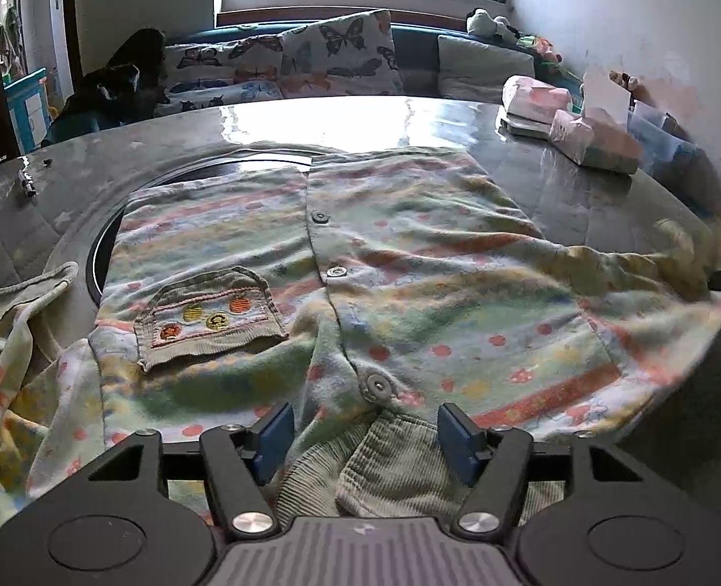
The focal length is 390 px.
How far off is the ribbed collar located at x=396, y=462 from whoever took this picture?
The ribbed collar located at x=396, y=462 sits about 14.7 cm away.

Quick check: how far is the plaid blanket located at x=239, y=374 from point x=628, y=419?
I can't find the plaid blanket in this picture.

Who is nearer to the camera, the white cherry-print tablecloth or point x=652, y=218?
No white cherry-print tablecloth in view, so I can't say.

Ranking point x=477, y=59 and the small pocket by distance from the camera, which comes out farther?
The farther one is point x=477, y=59.

